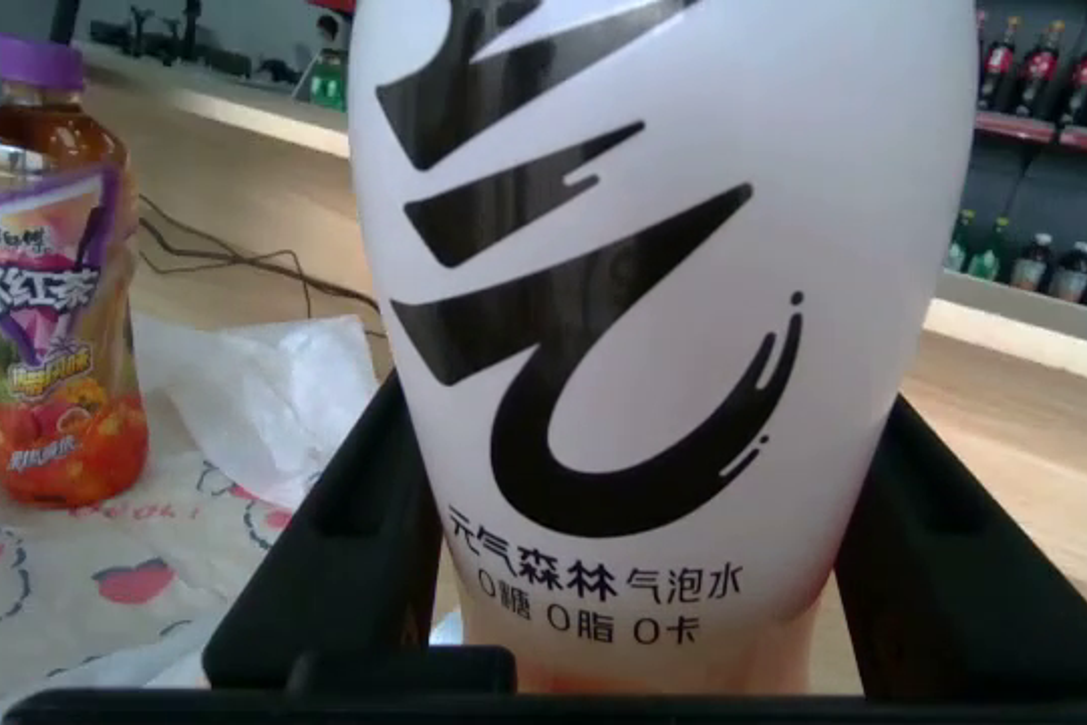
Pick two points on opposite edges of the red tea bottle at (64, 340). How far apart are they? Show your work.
Real span ≈ 21.6 cm
Endpoints: (22, 41), (88, 504)
Apparent span = √((88 - 22)² + (504 - 41)²) = 468 px
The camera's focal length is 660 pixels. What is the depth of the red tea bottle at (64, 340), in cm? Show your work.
Depth = focal length · real span / apparent span = 660 · 21.6 / 468 = 30.5 cm
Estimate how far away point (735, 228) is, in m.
0.057
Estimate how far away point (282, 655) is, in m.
0.065
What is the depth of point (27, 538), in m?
0.310
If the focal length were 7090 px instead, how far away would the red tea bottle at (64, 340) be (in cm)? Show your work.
Depth = focal length · real span / apparent span = 7090 · 21.6 / 468 = 327.2 cm
